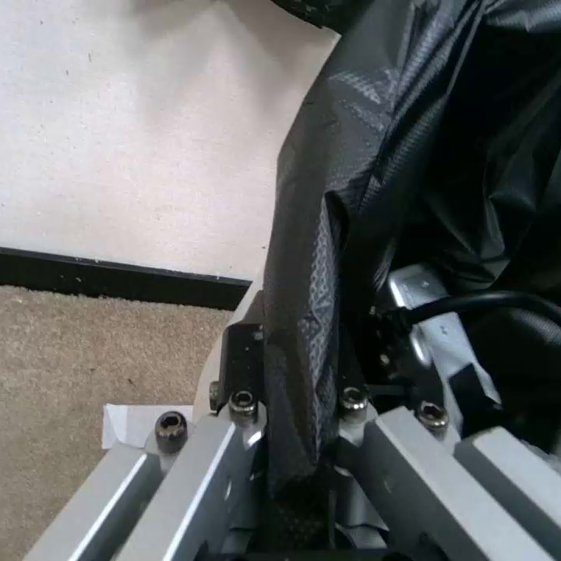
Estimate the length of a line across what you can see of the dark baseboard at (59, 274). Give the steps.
Real size ≈ 5.3 cm
Opposite edges: (58, 292), (62, 256)
Apparent size = √((62 - 58)² + (292 - 256)²) = 36 px
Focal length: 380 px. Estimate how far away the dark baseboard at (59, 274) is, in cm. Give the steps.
Distance from the camera = focal length × real size / apparent size = 380 × 5.3 / 36 = 55.9 cm
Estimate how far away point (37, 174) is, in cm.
50.2
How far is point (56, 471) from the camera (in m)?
0.458
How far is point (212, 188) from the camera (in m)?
0.561
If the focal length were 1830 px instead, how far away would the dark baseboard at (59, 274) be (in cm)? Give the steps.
Distance from the camera = focal length × real size / apparent size = 1830 × 5.3 / 36 = 269.4 cm
